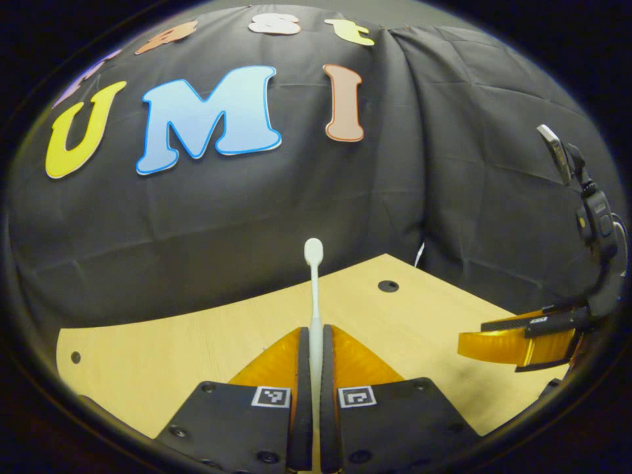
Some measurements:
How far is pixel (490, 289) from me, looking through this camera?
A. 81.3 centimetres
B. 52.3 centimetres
B.
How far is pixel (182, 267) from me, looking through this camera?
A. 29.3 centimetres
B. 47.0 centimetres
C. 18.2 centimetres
B.
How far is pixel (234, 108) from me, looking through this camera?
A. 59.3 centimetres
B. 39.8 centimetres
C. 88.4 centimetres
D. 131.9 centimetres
B.
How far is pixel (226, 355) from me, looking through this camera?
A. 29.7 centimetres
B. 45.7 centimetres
A.
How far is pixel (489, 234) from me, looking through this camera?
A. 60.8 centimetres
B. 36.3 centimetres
A.
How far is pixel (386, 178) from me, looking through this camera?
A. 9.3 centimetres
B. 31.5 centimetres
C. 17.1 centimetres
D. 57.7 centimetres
D.
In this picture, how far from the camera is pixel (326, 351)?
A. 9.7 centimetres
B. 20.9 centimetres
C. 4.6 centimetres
A.
